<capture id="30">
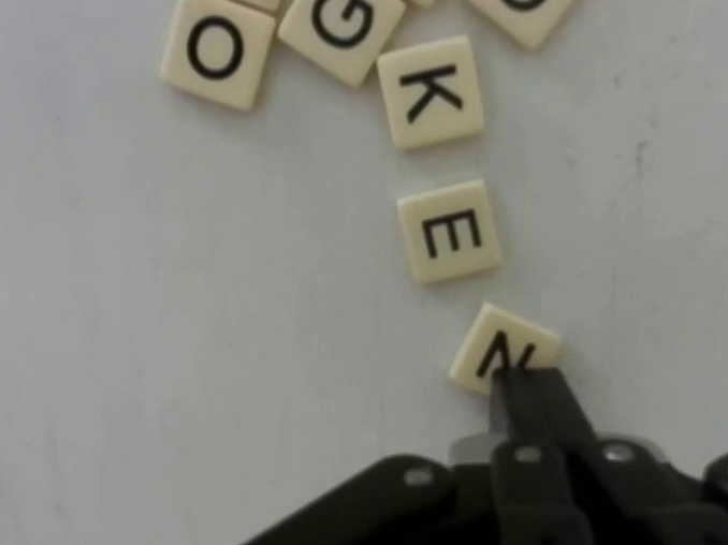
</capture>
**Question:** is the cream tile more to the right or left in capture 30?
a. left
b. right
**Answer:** a

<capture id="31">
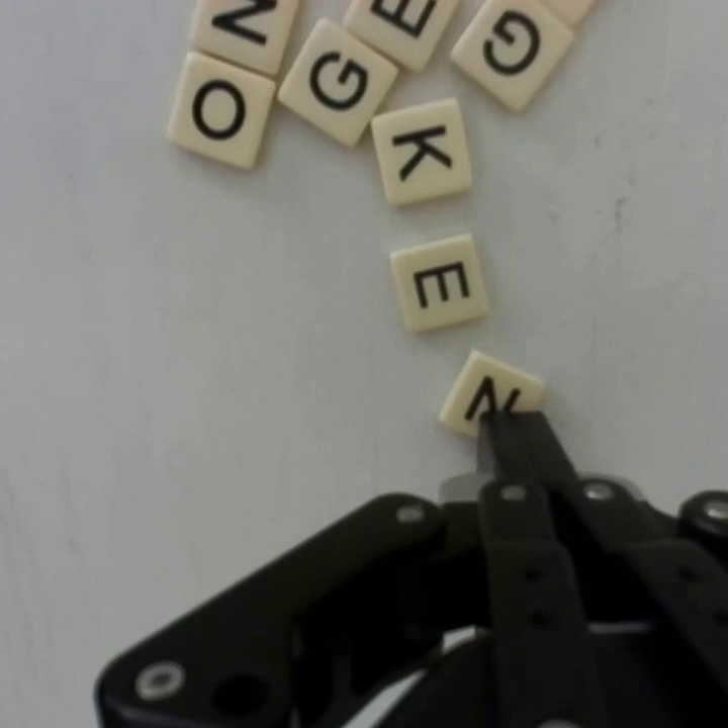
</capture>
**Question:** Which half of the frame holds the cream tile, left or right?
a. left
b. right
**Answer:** a

